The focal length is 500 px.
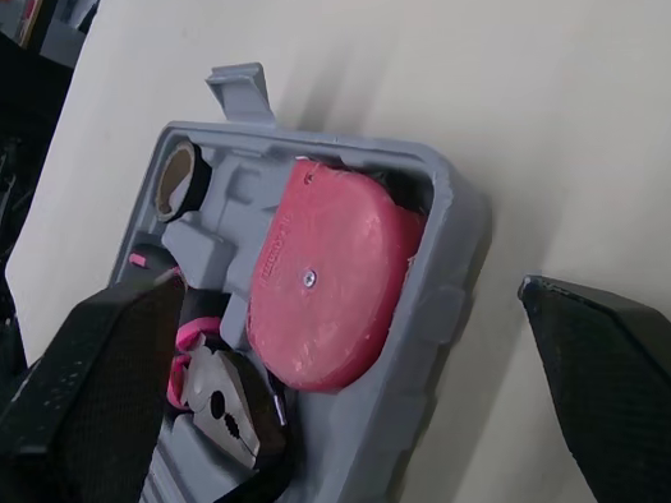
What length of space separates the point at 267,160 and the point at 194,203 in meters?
0.059

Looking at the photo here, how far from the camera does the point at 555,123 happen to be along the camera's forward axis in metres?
0.109

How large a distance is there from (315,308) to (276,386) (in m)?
0.035

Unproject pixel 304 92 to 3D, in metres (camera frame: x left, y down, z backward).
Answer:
(0.012, -0.061, -0.192)

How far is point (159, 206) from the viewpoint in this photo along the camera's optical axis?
245 millimetres

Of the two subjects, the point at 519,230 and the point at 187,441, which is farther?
the point at 187,441

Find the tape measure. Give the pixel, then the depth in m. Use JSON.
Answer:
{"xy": [325, 280], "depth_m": 0.128}

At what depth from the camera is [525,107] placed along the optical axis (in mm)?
115

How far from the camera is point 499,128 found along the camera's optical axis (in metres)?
0.119

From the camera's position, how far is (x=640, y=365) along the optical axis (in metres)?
0.067

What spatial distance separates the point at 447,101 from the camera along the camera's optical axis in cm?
13.4

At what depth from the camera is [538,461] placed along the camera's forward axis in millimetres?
95

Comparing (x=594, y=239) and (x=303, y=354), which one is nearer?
(x=594, y=239)

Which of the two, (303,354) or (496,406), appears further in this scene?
(303,354)

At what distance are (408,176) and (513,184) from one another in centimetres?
2.4

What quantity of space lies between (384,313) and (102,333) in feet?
0.203

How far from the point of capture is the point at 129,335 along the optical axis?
0.232 feet

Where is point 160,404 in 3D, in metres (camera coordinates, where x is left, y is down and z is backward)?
(0.030, 0.026, -0.085)
